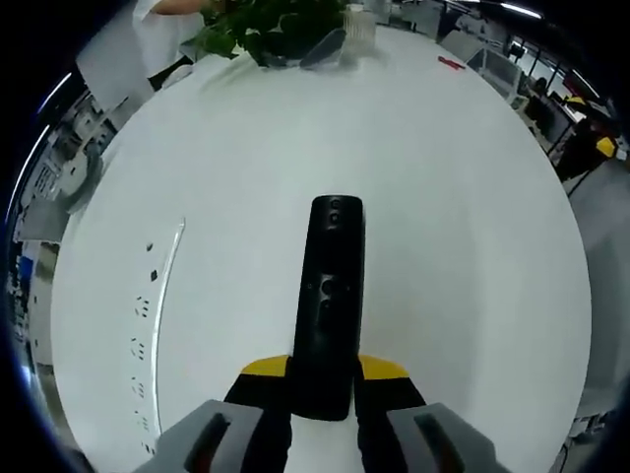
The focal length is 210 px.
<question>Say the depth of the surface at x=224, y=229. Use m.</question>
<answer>About 0.163 meters from the camera.</answer>
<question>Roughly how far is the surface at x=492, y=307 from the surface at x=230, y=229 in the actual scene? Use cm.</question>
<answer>It's about 23.5 centimeters.</answer>
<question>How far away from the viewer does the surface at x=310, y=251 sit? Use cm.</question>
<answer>12.7 centimeters, roughly.</answer>
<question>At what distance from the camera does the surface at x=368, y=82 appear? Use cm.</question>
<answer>About 25.0 centimeters.</answer>
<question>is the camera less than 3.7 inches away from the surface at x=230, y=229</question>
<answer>No.</answer>
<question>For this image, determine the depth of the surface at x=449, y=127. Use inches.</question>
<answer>That's 8.2 inches.</answer>
